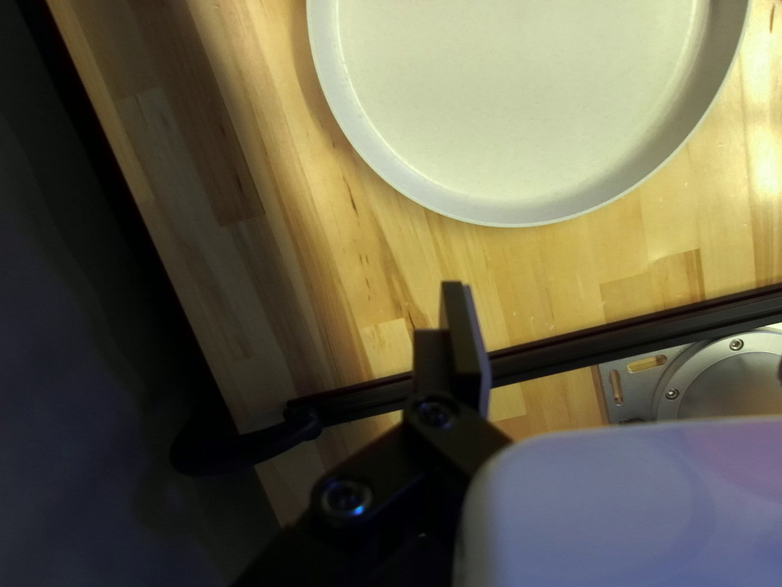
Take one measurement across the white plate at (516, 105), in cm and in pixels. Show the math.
True span ≈ 22.5 cm
Opposite edges: (333, 113), (705, 113)
Span in pixels = 705 − 333 = 372 px
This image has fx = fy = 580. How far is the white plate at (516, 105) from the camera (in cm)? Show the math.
Distance from the camera = focal length × true span ÷ span in pixels = 580 × 22.5 ÷ 372 = 35.1 cm
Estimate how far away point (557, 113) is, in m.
0.36
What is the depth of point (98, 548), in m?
0.39
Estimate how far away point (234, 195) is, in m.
0.39
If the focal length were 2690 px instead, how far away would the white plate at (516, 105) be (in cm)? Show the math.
Distance from the camera = focal length × true span ÷ span in pixels = 2690 × 22.5 ÷ 372 = 162.7 cm
